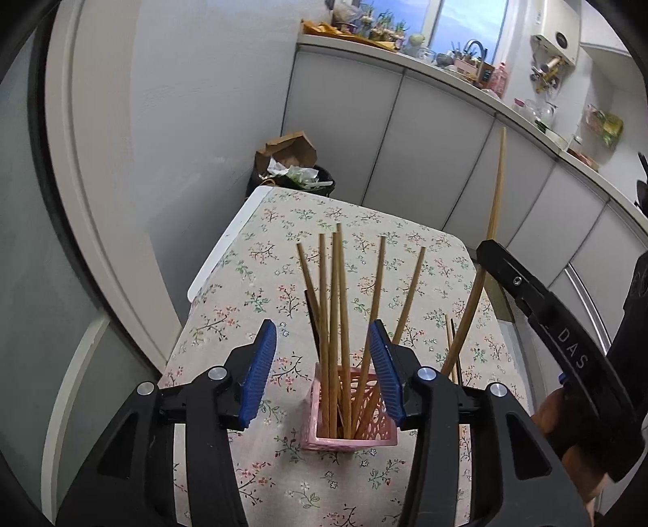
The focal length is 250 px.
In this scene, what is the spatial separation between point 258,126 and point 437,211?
81.1cm

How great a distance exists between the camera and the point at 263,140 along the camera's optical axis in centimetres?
75.8

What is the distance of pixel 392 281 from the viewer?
46.4 cm

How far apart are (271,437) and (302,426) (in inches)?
1.61

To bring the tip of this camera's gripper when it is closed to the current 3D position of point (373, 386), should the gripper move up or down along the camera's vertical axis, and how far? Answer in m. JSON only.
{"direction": "down", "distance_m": 0.083}

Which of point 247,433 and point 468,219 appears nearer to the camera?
point 247,433

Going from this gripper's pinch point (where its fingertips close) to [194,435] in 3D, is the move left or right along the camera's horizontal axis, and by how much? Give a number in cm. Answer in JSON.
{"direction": "left", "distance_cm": 3.4}

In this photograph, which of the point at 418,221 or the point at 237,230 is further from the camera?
the point at 418,221

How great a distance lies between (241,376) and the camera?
0.077 m

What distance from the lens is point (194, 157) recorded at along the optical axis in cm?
42.0

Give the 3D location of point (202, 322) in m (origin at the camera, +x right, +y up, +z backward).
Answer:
(-0.168, -0.079, -0.311)

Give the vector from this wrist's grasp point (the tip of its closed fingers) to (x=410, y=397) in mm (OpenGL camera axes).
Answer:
(28, -8, 61)

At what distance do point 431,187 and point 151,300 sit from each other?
1.037 meters

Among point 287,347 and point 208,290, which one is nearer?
point 287,347

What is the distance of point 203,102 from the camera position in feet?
1.205

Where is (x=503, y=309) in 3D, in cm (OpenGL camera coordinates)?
(85.7, -21.2, -95.1)

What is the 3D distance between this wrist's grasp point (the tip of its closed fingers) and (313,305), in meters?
0.062

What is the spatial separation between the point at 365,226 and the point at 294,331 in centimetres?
32.3

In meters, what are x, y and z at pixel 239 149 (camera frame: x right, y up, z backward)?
(-0.232, 0.317, -0.606)

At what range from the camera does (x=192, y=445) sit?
0.147 ft

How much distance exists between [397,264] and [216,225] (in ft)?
1.554

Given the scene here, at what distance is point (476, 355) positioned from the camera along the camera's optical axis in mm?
374

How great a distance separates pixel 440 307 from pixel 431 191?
0.694 m

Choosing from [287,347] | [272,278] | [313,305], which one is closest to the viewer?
[313,305]

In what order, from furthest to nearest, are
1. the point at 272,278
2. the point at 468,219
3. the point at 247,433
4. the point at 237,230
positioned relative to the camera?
1. the point at 468,219
2. the point at 237,230
3. the point at 272,278
4. the point at 247,433

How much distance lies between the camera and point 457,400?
0.062 metres

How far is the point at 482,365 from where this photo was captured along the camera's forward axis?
359 millimetres
